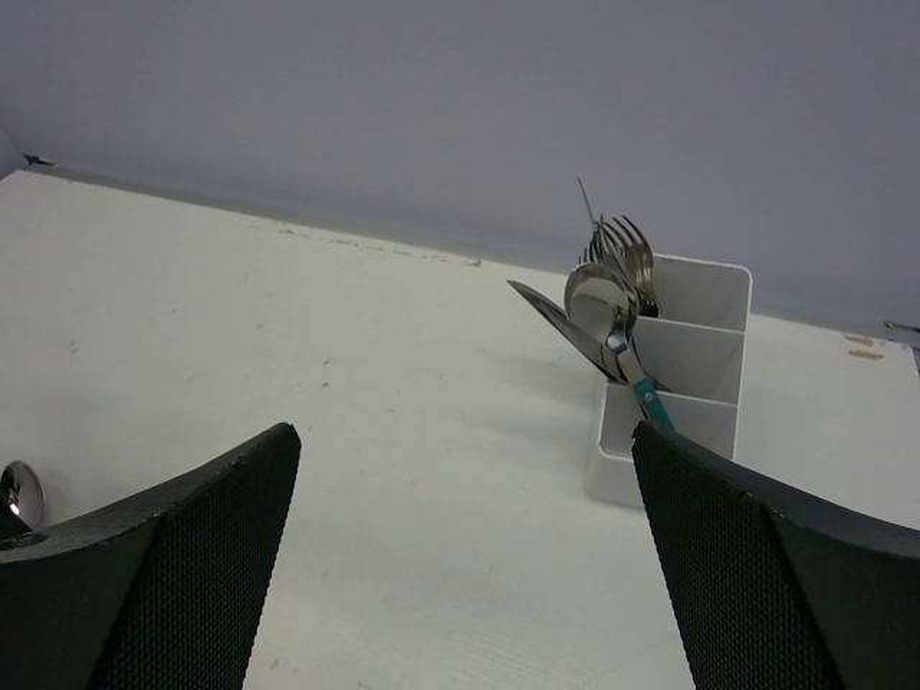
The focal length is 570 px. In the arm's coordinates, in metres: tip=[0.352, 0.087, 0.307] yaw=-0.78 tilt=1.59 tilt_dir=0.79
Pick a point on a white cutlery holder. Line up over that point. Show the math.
White cutlery holder: at (692, 348)
Going straight down, the gripper lands at: (479, 672)
Gap right in the picture ≈ 0.164 m
Gap up in the picture ≈ 0.201 m
Picture right, in the arm's axes = (cos(yaw), sin(yaw)) = (cos(-0.78), sin(-0.78)) = (0.711, -0.703)
Picture up, in the arm's axes = (-sin(yaw), cos(yaw)) = (0.703, 0.711)
Move = gap right × picture right + gap up × picture up = 0.164 × (0.711, -0.703) + 0.201 × (0.703, 0.711) = (0.258, 0.028) m
Goal = tip + move = (0.352, 0.087) + (0.258, 0.028) = (0.610, 0.115) m
Distance to move = √(0.258² + 0.028²) = 0.260 m
Lined up already (within 0.02 m)? 0.260 ≥ 0.02, so no
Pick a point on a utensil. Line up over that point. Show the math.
Utensil: at (20, 488)
Going straight down, the gripper lands at: (479, 672)
Gap right in the picture ≈ -0.347 m
Gap up in the picture ≈ 0.116 m
Picture right, in the arm's axes = (cos(yaw), sin(yaw)) = (cos(-0.78), sin(-0.78)) = (0.711, -0.703)
Picture up, in the arm's axes = (-sin(yaw), cos(yaw)) = (0.703, 0.711)
Move = gap right × picture right + gap up × picture up = -0.347 × (0.711, -0.703) + 0.116 × (0.703, 0.711) = (-0.165, 0.326) m
Goal = tip + move = (0.352, 0.087) + (-0.165, 0.326) = (0.187, 0.413) m
Distance to move = √((-0.165)² + 0.326²) = 0.365 m
Lined up already (within 0.02 m)? 0.365 ≥ 0.02, so no
